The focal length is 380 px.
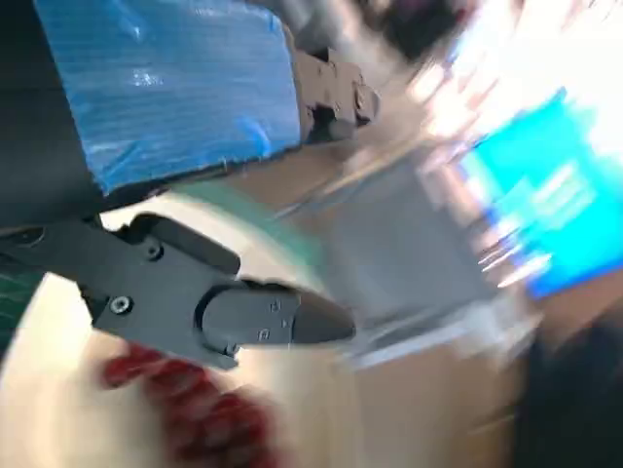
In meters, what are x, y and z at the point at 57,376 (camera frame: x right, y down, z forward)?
(-0.138, 0.077, 0.206)

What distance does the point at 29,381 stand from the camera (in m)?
0.194

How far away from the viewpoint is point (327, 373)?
0.370 meters

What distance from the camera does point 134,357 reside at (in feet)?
0.805

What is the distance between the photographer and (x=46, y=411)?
0.195m

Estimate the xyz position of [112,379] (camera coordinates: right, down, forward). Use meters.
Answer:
(-0.120, 0.087, 0.230)

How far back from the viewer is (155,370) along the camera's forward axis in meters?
0.251

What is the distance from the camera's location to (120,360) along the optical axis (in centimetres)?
23.9

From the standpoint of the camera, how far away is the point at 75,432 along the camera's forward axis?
20.2cm

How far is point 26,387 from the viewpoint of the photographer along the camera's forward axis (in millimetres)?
192

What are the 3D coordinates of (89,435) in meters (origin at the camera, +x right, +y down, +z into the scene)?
(-0.121, 0.109, 0.207)

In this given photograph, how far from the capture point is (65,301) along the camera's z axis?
228 mm
